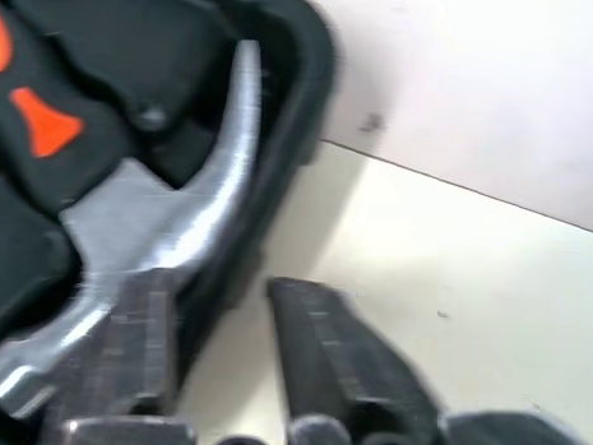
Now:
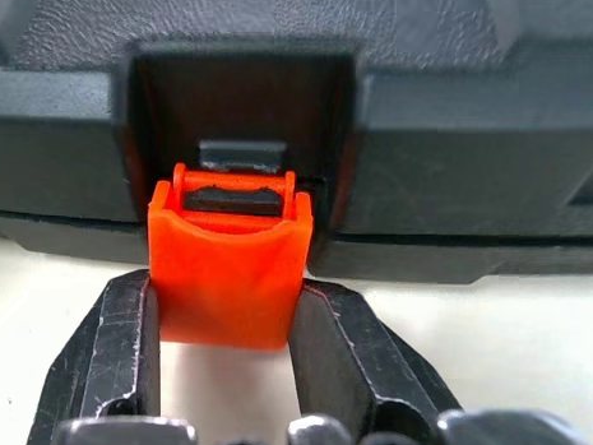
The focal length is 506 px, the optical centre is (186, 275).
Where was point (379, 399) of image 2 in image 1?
on the gripper
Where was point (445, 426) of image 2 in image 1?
on the gripper
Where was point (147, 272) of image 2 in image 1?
on the gripper
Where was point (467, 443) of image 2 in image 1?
on the gripper
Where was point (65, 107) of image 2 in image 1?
out of view
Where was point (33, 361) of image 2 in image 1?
out of view
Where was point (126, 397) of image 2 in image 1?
on the gripper
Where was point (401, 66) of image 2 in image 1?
out of view
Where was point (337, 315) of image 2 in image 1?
on the gripper
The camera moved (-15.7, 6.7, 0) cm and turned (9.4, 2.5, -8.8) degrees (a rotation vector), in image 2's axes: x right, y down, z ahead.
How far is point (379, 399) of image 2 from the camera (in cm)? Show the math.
Same point in image 1: it moves with the camera, so can't triangulate
Depth ≈ 6.5 cm
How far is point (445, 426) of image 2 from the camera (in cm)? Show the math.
Same point in image 1: it moves with the camera, so can't triangulate
Depth ≈ 5.7 cm
